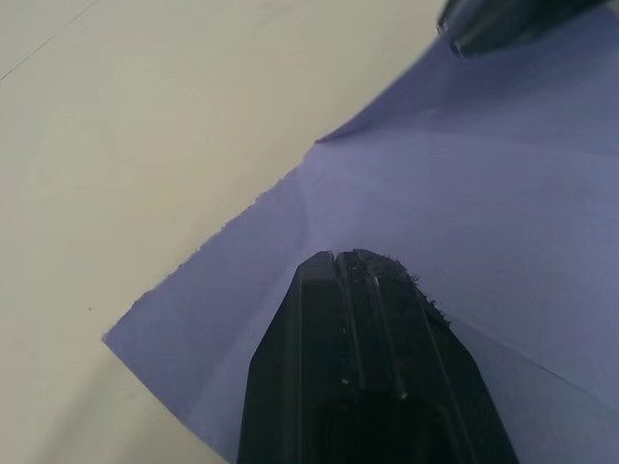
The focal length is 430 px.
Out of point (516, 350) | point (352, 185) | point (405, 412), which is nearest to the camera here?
point (405, 412)

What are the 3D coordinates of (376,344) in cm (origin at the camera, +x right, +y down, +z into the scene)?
(0.9, 1.6, 6.1)

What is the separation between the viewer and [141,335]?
0.293 feet

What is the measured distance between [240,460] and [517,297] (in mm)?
64

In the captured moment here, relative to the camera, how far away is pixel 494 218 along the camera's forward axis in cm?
10.2

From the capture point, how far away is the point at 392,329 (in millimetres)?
62

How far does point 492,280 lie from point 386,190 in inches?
1.37

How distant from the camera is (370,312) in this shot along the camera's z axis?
65 millimetres

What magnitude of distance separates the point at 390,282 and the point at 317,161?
0.184 feet

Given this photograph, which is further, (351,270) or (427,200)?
(427,200)

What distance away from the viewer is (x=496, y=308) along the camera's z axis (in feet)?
0.290

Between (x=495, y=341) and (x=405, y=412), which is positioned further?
(x=495, y=341)

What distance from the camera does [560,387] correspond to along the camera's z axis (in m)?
0.078

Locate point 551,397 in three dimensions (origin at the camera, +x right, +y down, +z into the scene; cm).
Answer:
(4.4, 3.0, 7.7)

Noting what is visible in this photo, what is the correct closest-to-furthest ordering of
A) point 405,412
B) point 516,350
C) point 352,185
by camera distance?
point 405,412 → point 516,350 → point 352,185

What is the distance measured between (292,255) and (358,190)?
0.025m

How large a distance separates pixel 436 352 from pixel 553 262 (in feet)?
0.158

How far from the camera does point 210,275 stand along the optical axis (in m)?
0.099

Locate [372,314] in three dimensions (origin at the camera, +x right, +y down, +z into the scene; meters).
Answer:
(0.009, 0.012, 0.065)

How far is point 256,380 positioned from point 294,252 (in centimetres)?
4.5

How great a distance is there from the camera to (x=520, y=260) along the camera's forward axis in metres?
0.094

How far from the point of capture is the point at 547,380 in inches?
3.11
